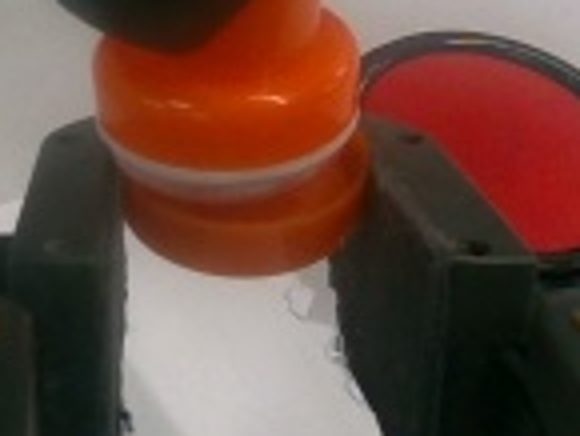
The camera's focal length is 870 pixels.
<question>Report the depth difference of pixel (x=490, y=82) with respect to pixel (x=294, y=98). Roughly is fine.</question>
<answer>5 inches</answer>
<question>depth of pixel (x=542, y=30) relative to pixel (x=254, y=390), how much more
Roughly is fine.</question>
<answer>3 inches</answer>
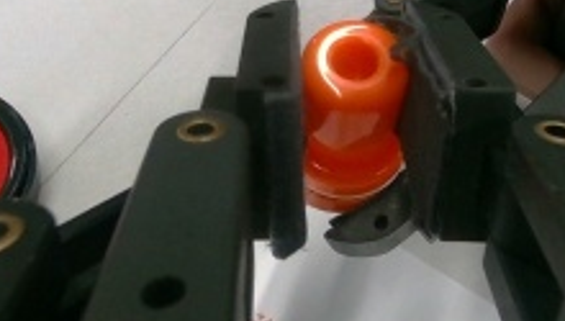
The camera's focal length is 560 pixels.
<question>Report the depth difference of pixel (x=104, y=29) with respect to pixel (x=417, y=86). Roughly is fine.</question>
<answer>5 inches</answer>
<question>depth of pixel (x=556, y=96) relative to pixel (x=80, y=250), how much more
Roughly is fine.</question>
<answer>2 inches</answer>
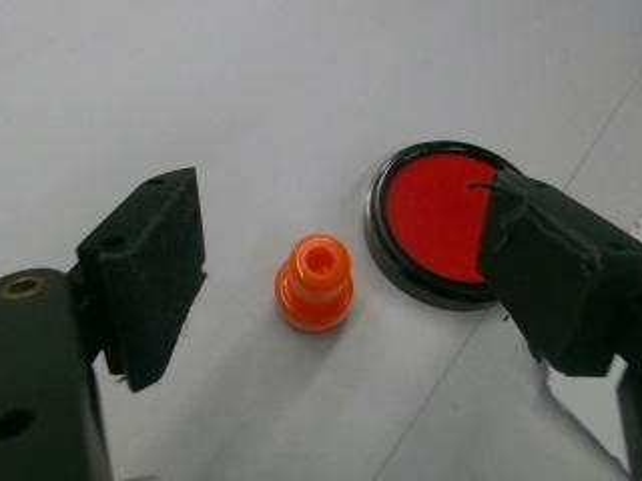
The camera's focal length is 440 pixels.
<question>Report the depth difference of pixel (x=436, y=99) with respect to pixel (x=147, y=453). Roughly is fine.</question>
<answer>3 inches</answer>
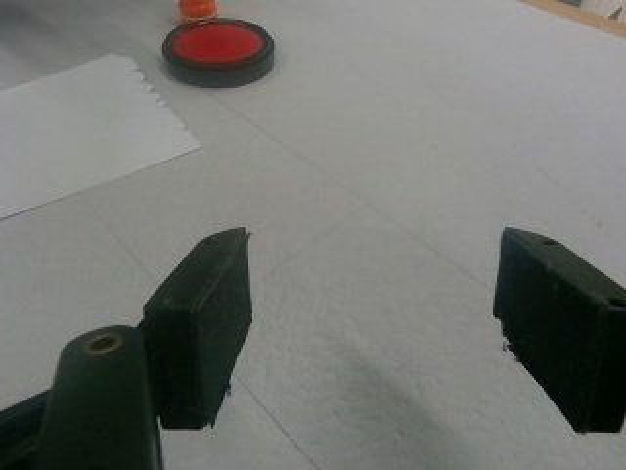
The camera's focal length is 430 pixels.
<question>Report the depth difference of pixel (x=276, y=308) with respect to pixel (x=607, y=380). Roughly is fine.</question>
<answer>4 inches</answer>
